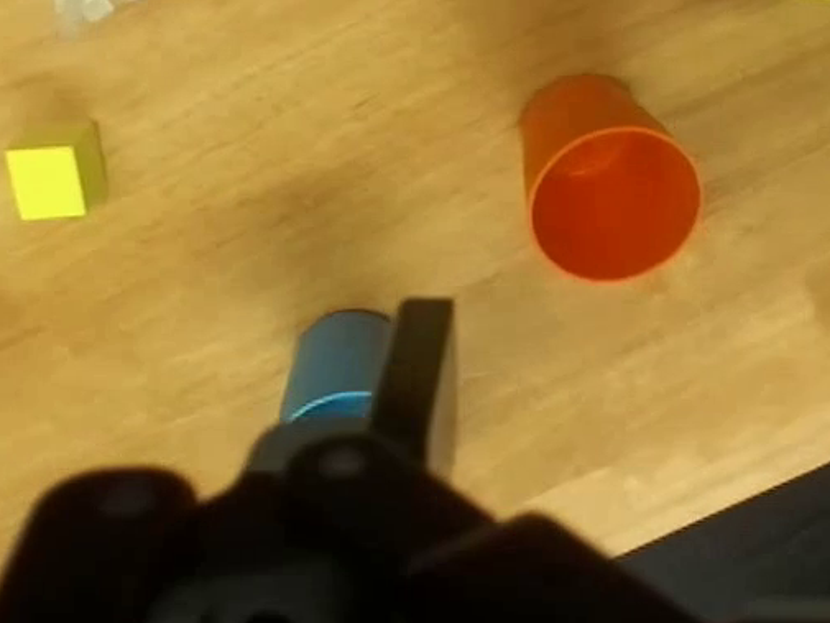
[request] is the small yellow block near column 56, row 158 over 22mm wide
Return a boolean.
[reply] True
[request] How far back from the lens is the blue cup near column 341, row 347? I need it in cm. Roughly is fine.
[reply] 58cm
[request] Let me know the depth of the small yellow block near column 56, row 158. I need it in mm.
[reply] 521mm
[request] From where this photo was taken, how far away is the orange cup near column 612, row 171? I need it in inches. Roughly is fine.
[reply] 23in
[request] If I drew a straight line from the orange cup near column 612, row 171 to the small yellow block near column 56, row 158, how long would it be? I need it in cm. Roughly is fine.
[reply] 25cm
